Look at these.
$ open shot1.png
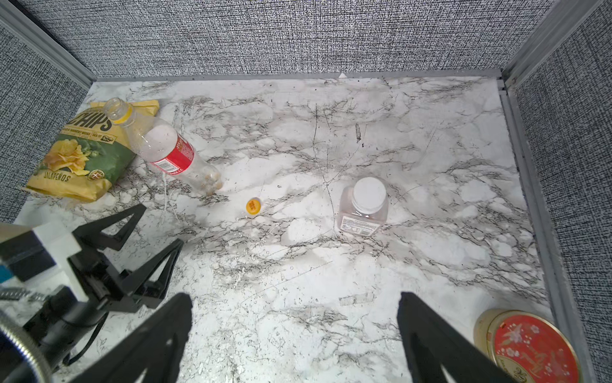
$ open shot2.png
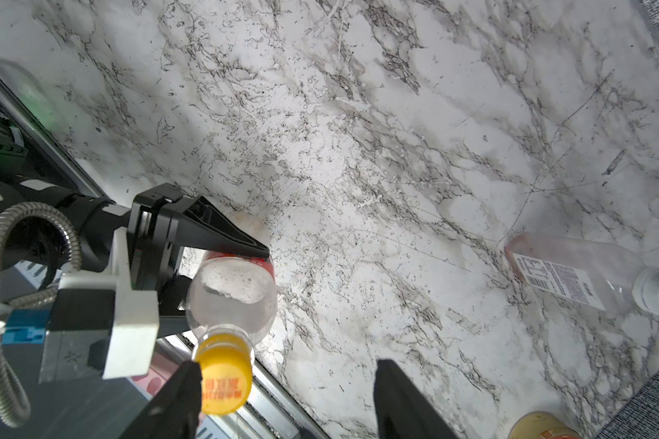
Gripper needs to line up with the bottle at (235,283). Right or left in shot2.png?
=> left
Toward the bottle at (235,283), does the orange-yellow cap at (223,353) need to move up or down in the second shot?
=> up
